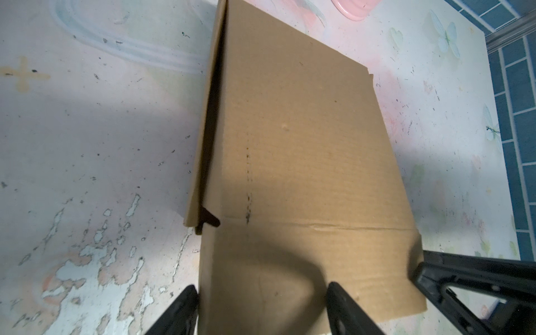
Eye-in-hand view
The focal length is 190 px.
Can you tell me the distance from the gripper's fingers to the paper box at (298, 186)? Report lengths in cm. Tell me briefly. It's 5.5cm.
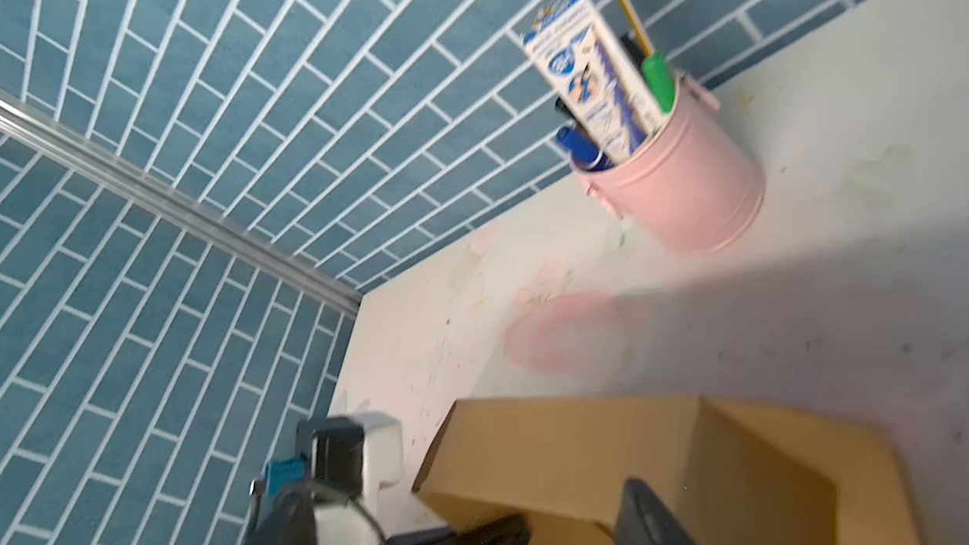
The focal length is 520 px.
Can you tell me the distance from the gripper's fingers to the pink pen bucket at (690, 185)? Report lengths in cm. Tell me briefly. It's 32.8cm.
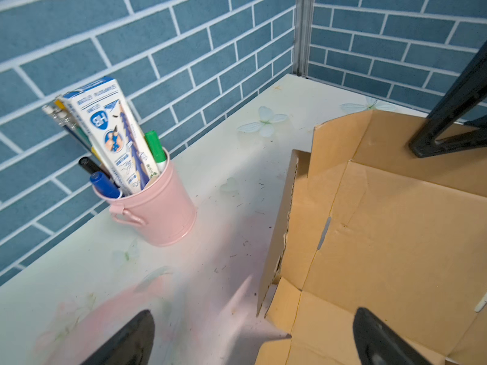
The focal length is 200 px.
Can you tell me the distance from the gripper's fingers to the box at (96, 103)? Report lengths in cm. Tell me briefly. It's 23.7cm.
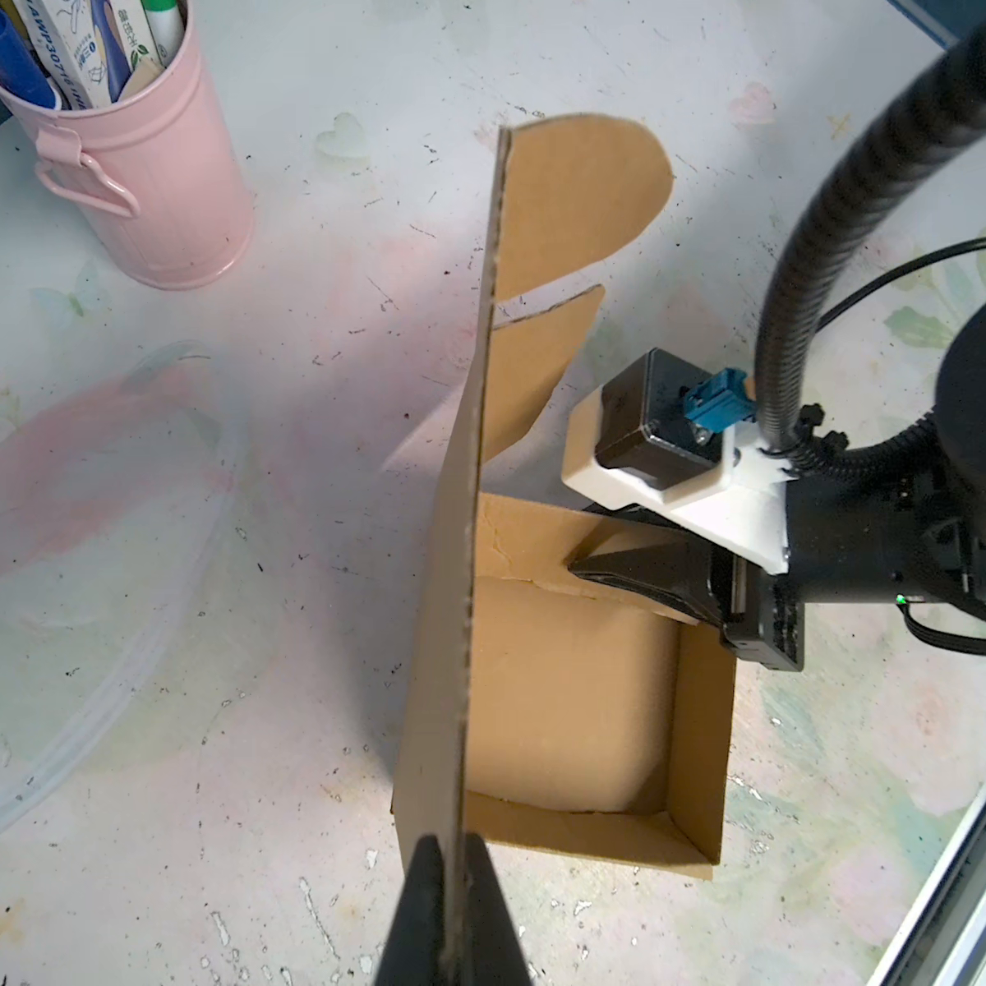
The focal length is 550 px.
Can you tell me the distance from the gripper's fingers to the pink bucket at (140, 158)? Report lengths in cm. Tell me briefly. It's 30.4cm.
